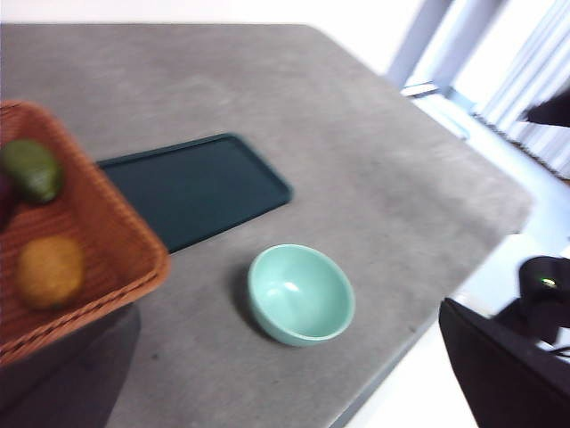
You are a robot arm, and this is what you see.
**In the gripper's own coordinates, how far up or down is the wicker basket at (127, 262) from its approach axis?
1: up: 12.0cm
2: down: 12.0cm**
2

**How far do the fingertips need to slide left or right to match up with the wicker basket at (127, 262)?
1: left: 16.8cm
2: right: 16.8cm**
1

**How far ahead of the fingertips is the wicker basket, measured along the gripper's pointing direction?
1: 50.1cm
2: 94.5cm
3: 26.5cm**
3

